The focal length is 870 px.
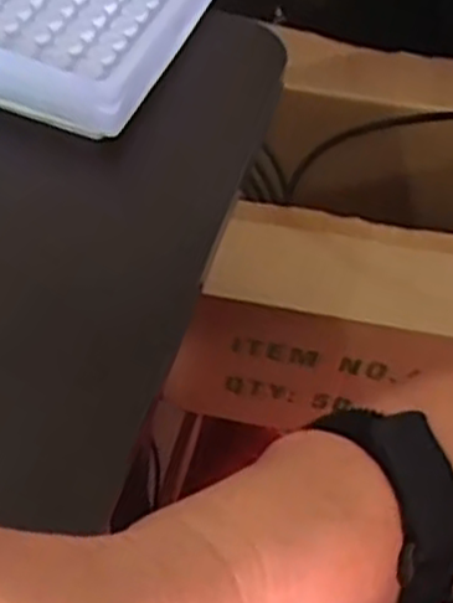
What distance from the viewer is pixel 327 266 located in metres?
0.560

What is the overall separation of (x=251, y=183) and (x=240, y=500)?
40.9 cm

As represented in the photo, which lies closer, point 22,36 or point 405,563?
point 405,563

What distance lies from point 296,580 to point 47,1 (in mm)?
272

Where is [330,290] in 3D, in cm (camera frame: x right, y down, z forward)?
(6.3, -0.7, 53.7)

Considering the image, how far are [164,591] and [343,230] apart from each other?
415 mm

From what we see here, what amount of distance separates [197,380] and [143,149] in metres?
0.270

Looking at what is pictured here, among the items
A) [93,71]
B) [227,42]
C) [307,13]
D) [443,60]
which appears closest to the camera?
[93,71]

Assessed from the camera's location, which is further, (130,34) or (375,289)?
(375,289)

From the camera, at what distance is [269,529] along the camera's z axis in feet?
0.785

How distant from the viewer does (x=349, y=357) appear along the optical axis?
0.568m

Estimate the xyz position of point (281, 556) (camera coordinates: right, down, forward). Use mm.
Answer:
(14, 67, 234)

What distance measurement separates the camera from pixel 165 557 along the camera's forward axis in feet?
0.716

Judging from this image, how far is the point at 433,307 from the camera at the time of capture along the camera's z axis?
21.19 inches

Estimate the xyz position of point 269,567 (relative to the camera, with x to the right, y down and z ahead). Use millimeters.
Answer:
(11, 69, 230)

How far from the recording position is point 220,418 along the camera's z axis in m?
0.655

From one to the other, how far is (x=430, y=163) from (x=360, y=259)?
0.162 meters

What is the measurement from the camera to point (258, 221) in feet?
1.926

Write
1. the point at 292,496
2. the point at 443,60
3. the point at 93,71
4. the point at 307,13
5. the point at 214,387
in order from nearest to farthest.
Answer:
1. the point at 292,496
2. the point at 93,71
3. the point at 214,387
4. the point at 443,60
5. the point at 307,13

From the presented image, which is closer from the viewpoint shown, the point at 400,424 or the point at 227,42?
the point at 400,424

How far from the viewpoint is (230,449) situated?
672mm

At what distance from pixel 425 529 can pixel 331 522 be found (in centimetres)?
3.4

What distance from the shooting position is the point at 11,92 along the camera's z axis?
14.32 inches
